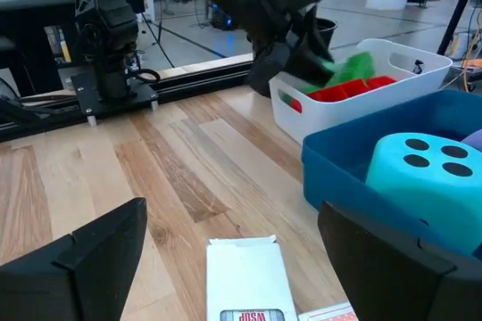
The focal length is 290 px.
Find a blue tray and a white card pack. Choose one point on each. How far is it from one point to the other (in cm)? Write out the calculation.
Blue tray: at (340, 169), depth ≈ 24.1 cm
White card pack: at (250, 278), depth ≈ 21.7 cm
Difference across the image ≈ 11.3 cm
Depth difference = 24.1 − 21.7 = 2.4 cm
Total distance = √(difference across the image² + depth difference²) = √(11.3² + 2.4²) = 11.6 cm
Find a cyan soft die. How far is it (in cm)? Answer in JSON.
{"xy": [425, 193], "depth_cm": 20.5}
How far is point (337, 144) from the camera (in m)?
0.312
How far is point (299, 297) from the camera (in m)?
0.224
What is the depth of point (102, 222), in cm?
8.2
